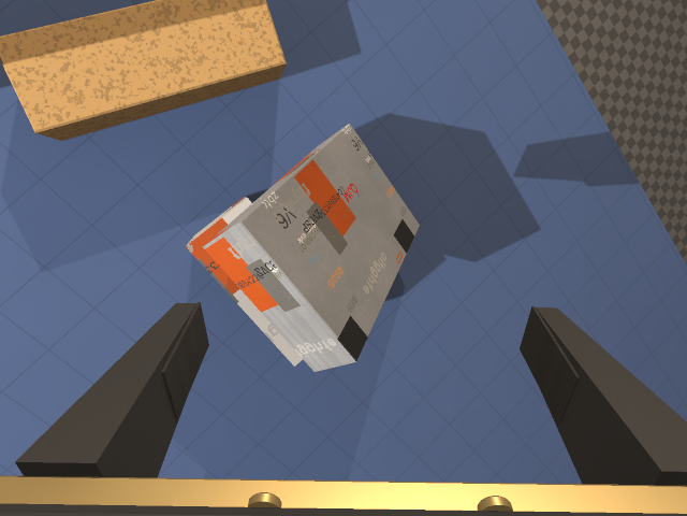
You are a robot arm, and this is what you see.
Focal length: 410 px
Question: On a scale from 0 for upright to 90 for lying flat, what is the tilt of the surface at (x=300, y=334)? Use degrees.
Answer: 44

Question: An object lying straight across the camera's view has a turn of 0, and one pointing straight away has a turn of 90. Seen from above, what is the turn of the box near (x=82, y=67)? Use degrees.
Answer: 18

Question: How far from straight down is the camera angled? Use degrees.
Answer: 18

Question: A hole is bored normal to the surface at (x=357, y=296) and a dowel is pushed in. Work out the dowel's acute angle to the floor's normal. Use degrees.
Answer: 44

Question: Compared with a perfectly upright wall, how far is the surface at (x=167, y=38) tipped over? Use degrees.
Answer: 90

